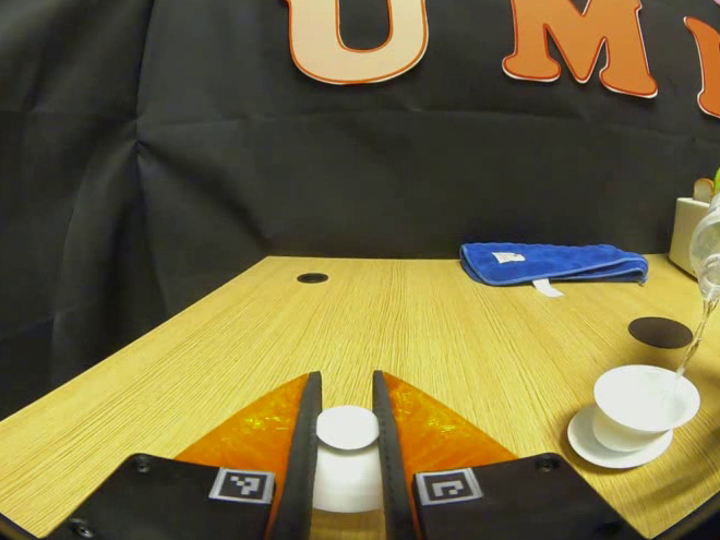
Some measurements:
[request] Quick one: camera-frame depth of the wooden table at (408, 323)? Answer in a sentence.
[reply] The wooden table at (408, 323) appears at a camera distance of 44.9 cm.
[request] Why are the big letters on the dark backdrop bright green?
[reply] They aren't green; the letters are orange and cream.
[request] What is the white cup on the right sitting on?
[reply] A white saucer
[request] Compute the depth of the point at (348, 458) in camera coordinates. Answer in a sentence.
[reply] By my estimate, the point at (348, 458) is 9.9 cm from the camera.
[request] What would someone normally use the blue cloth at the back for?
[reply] It is normally used for wiping or drying things.
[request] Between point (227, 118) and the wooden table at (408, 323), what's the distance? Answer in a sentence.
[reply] The Euclidean distance from point (227, 118) to the wooden table at (408, 323) measures 55.5 cm.
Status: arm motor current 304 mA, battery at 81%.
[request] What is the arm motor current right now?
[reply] 304 mA
